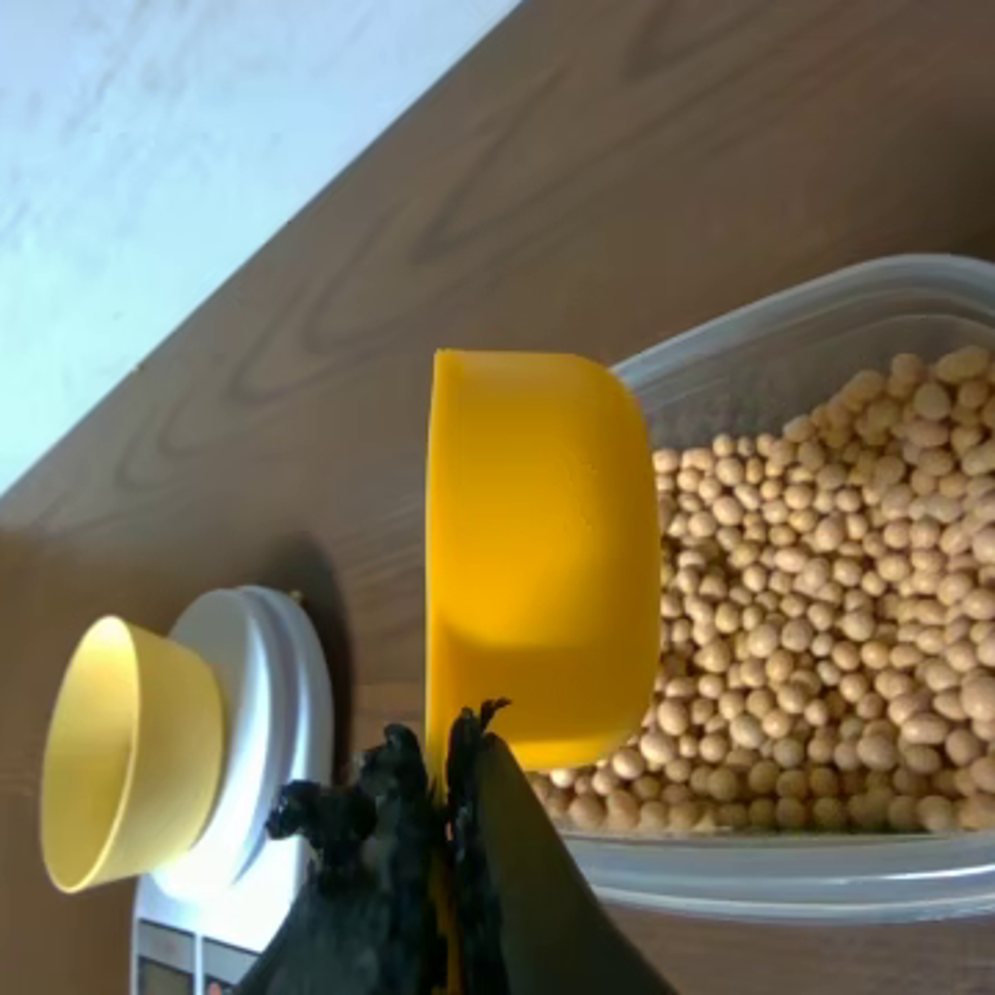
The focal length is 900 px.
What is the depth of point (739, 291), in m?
0.285
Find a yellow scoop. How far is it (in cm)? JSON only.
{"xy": [540, 471], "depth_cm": 11.4}
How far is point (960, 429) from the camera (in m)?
0.175
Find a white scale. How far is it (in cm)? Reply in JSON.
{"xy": [214, 899], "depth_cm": 40.0}
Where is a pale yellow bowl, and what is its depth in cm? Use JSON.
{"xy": [122, 841], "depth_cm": 35.6}
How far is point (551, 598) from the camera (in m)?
0.110
